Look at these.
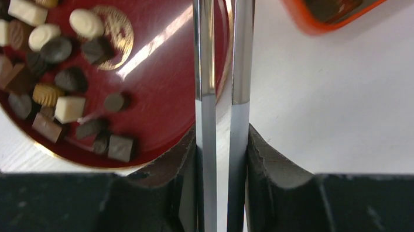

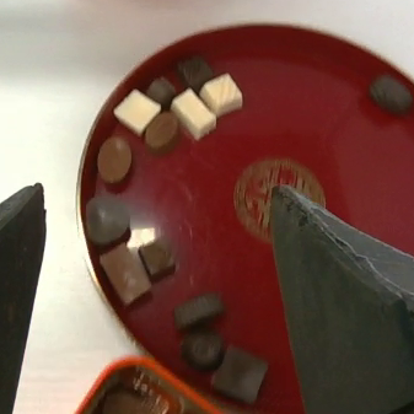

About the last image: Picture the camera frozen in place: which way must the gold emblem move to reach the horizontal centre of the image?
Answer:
left
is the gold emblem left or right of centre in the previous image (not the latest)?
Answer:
left
